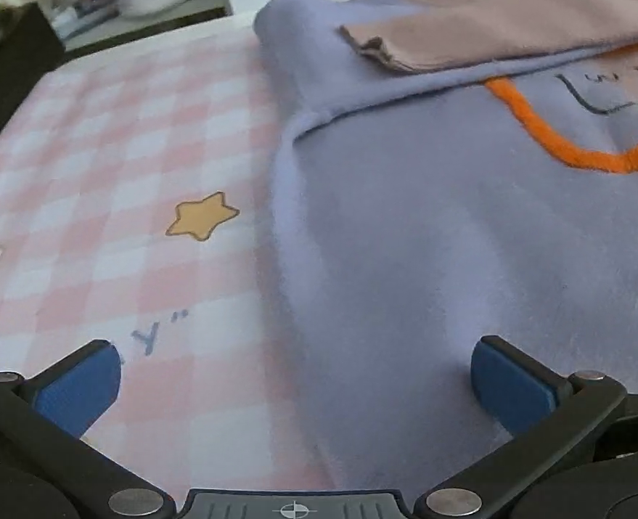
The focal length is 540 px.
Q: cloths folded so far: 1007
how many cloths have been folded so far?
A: 1007 cloths
Q: Please tell me the depth of pixel (492,255) as seen from the camera.
A: around 19.8 cm
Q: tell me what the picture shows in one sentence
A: an open gripper is over a pink and white checked cloth, with a soft purplish fabric lying on the right and a folded brownish piece of cloth on top of it.
Q: How far is the checked tablecloth at (122,162) from me, looking through this camera?
A: around 31.5 cm
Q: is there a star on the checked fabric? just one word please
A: yes
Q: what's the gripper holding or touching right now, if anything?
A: the gripper is open and isn't holding anything.
Q: how far away is the checked tablecloth at (122,162) from pixel (485,403)
A: around 26.1 cm
